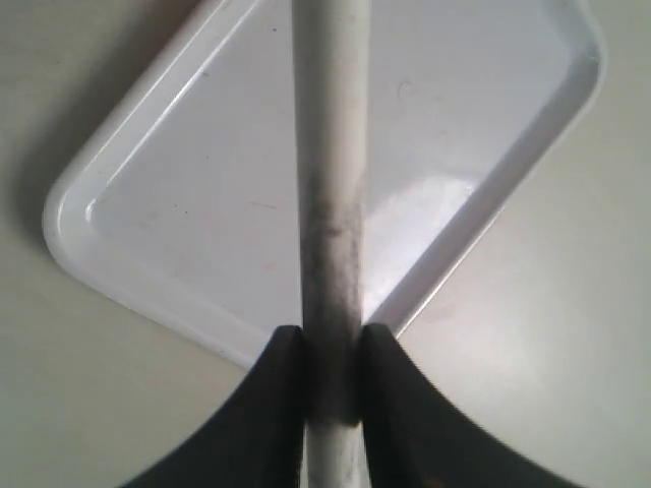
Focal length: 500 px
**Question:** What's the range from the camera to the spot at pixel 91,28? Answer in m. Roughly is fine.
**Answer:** 0.20m.

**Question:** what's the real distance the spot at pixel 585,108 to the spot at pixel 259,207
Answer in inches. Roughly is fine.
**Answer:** 9in.

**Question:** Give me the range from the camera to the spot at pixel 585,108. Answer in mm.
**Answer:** 320mm.

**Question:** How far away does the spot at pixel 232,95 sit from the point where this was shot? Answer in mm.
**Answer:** 228mm.

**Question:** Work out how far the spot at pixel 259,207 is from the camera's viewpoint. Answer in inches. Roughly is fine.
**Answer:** 10in.

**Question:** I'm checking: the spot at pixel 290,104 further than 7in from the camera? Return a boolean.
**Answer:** True

